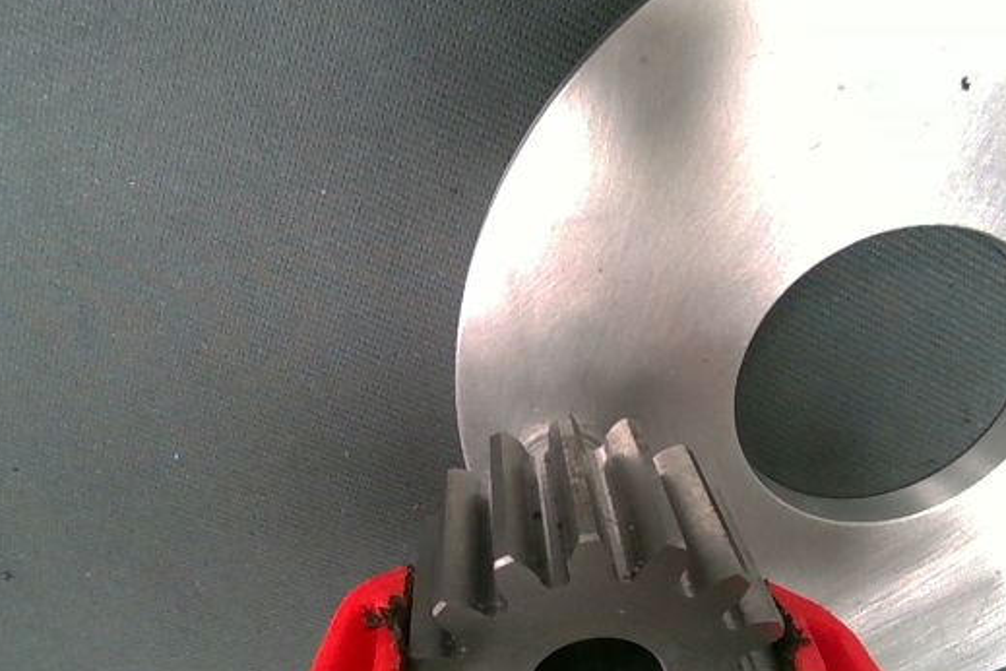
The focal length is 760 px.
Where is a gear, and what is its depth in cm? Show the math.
Position in the image: (597, 623)
Edges: (414, 670), (739, 554)
Size in pixels = √((739 − 414)² + (670 − 554)²) = 345 px
Actual size ≈ 3.6 cm
Distance from the camera = focal length × actual size / size in pixels = 760 × 3.6 / 345 = 7.9 cm
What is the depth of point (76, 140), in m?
0.102
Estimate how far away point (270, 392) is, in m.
0.120
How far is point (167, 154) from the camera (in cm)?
10.4
